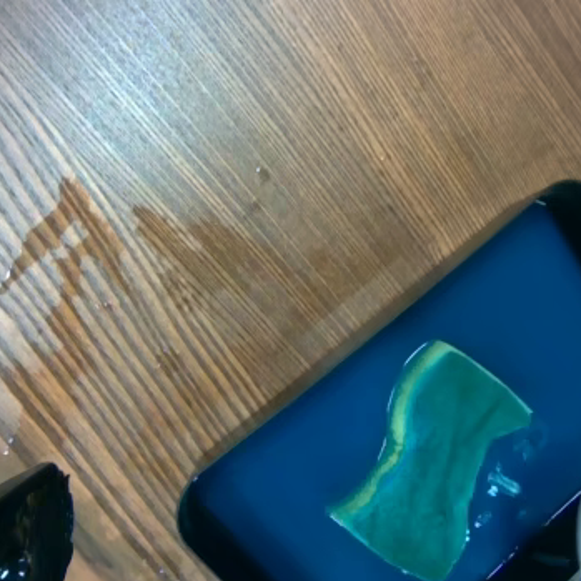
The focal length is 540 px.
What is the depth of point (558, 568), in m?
0.305
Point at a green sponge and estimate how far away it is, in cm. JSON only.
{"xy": [456, 410], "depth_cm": 28.2}
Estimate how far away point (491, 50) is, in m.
0.306
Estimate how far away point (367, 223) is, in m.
0.295
